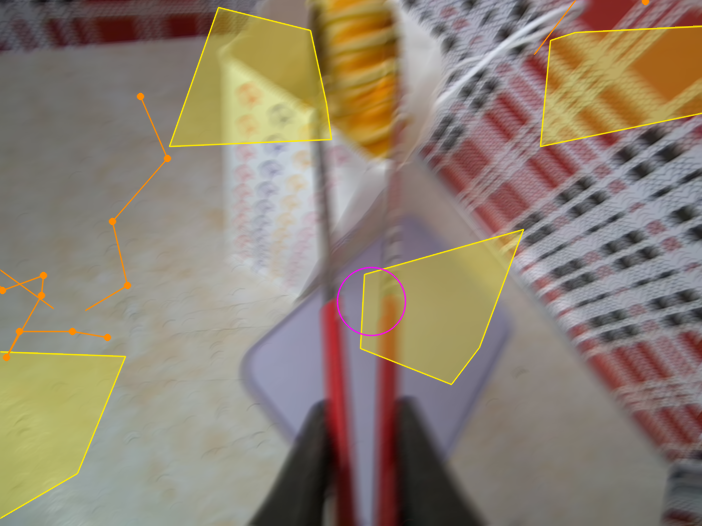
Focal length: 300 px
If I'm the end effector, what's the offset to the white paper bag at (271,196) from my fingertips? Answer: Left 3.0 inches, up 0.6 inches, forward 7.5 inches.
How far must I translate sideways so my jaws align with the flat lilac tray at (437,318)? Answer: Right 4.9 inches.
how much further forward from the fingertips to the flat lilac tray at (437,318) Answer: 12.6 inches.
